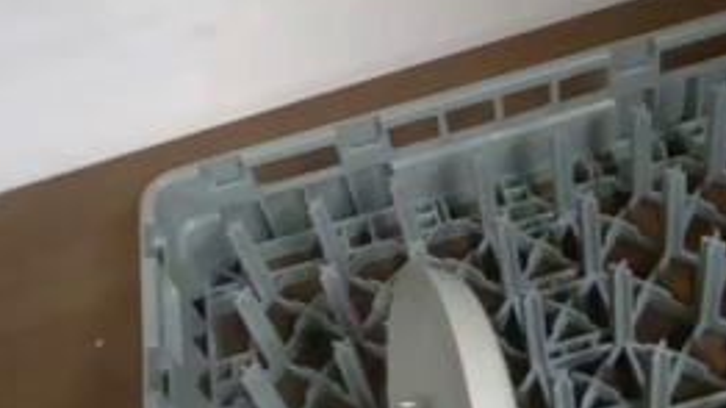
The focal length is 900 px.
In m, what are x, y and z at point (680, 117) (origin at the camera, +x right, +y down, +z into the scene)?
(0.227, -0.062, 0.635)

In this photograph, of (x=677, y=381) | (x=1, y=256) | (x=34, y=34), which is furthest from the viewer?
(x=1, y=256)

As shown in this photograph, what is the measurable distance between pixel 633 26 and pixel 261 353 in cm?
41.2

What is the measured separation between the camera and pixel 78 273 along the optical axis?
0.707 m

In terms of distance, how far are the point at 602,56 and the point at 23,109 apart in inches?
17.85

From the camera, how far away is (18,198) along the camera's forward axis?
77.5cm

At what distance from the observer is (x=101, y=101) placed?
2.416 ft

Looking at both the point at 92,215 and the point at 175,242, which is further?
the point at 92,215

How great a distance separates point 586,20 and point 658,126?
0.164 metres

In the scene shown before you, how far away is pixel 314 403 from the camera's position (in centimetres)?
57.2

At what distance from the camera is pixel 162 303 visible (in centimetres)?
55.4

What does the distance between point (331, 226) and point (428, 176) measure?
81 millimetres

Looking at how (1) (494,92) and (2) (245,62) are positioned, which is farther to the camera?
(2) (245,62)

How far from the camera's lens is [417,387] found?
18.30 inches

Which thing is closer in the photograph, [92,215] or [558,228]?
[558,228]

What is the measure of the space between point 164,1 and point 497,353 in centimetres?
42.8

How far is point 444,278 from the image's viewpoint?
40.1cm

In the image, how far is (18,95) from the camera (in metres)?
0.716

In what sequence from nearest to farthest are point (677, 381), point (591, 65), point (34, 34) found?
point (677, 381) < point (591, 65) < point (34, 34)

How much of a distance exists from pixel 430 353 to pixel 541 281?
19.5 cm

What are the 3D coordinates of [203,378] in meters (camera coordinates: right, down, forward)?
(-0.101, 0.111, 0.584)

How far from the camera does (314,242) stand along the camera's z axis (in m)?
0.658

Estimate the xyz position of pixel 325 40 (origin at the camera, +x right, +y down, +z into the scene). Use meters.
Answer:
(-0.030, -0.135, 0.736)
